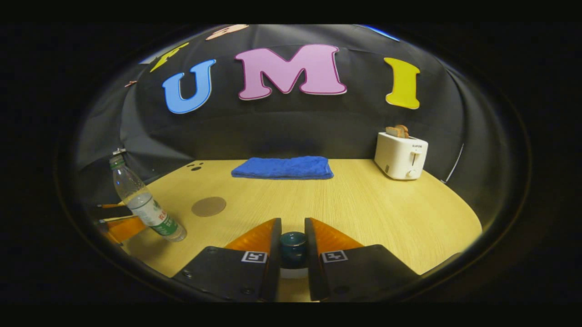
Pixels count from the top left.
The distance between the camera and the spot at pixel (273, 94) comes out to 40.2cm.
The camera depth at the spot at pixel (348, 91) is 36.1cm.
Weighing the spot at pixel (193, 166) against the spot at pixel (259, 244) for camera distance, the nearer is the spot at pixel (259, 244).
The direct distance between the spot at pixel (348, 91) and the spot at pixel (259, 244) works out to 53.2cm.
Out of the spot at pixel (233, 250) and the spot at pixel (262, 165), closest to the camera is the spot at pixel (233, 250).
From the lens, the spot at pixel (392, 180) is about 37.9cm away.
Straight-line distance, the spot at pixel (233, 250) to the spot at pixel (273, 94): 50.4cm.
